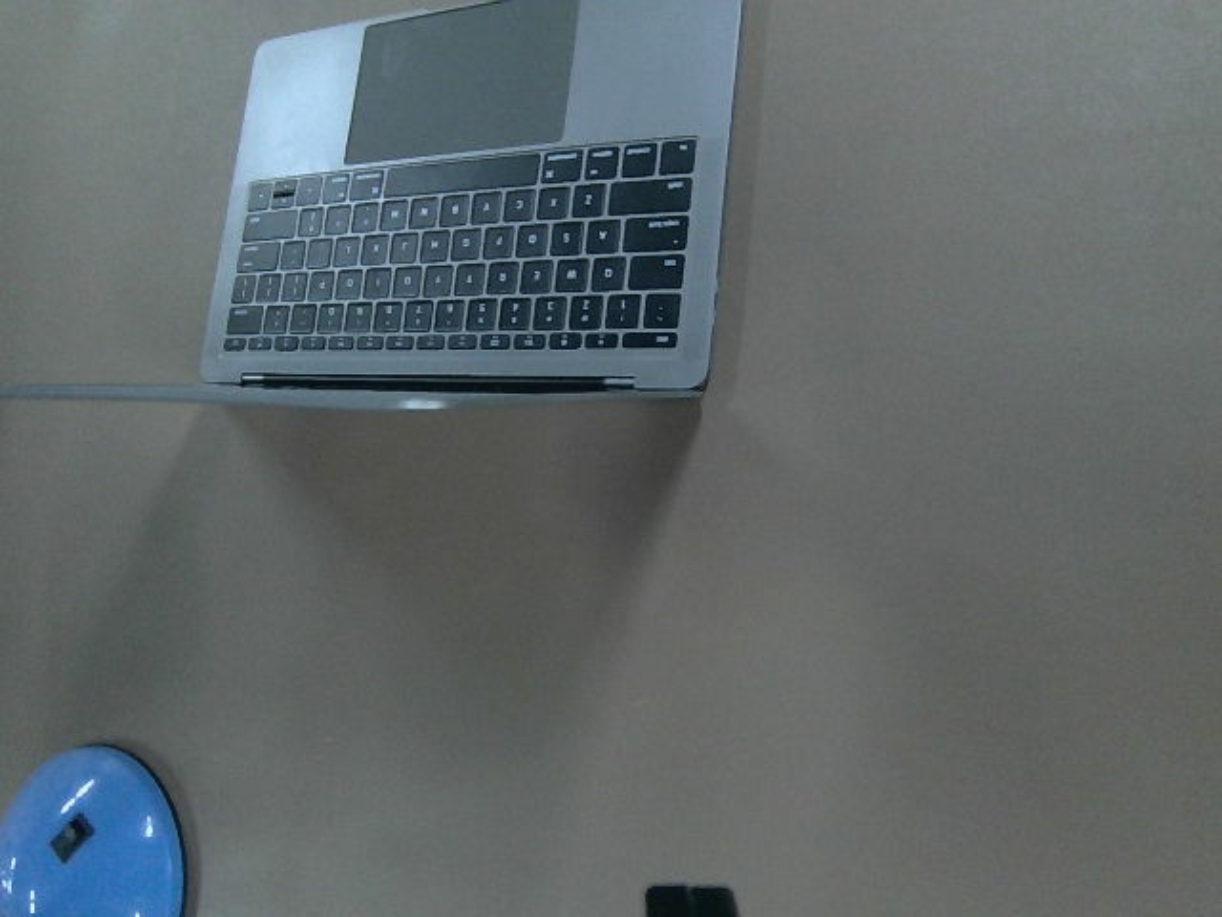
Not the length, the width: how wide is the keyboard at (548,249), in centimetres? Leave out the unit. 10.1
